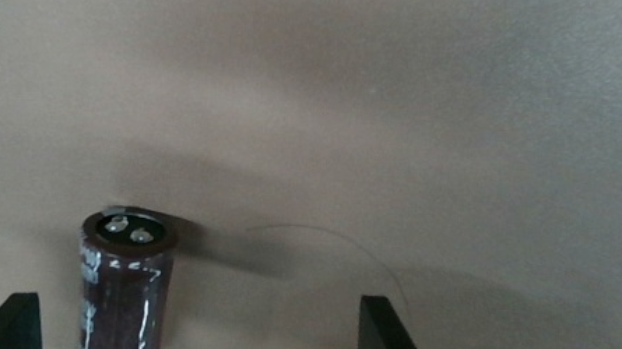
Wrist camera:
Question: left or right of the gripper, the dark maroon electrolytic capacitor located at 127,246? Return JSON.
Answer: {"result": "left"}

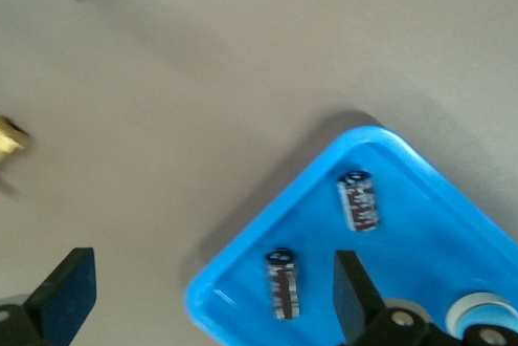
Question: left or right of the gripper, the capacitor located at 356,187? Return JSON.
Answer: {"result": "right"}

